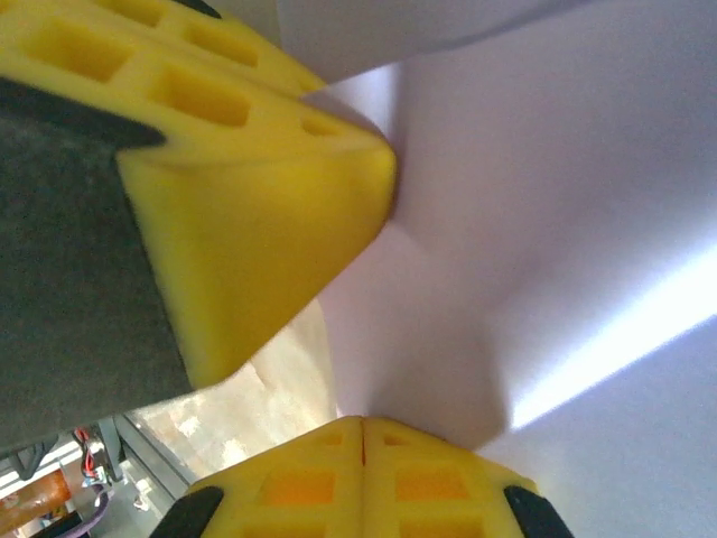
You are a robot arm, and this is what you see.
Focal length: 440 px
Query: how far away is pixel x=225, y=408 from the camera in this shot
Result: 0.148 meters
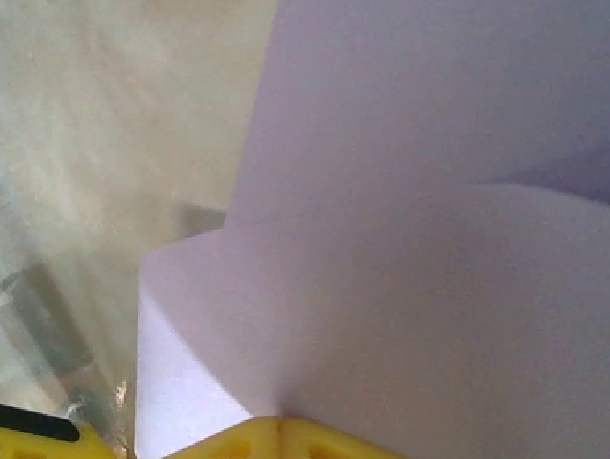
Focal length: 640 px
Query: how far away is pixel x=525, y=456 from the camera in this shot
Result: 0.063 meters
